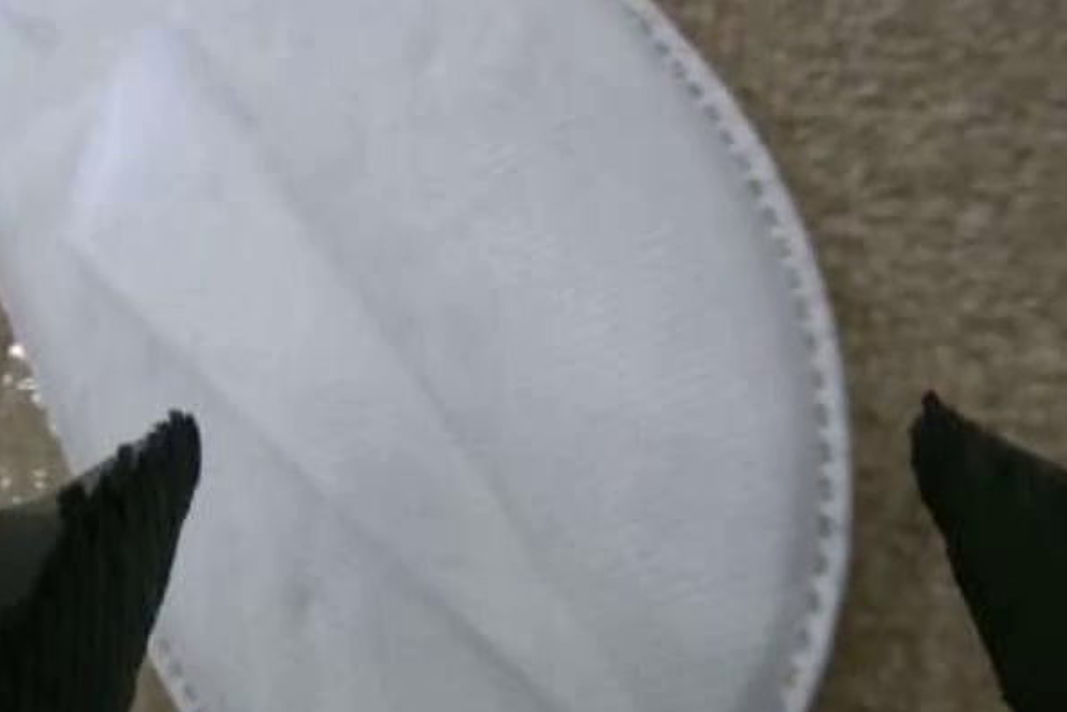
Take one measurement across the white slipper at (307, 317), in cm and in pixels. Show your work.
Real size ≈ 12.1 cm
Endpoints: (57, 429), (745, 123)
Size in pixels = √((745 - 57)² + (429 - 123)²) = 753 px
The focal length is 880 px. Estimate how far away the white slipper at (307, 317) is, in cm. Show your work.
Depth = focal length × real size / size in pixels = 880 × 12.1 / 753 = 14.1 cm
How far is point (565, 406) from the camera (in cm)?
13.2
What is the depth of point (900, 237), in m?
0.121
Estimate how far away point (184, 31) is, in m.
0.155
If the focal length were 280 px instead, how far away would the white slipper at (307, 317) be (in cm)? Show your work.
Depth = focal length × real size / size in pixels = 280 × 12.1 / 753 = 4.5 cm
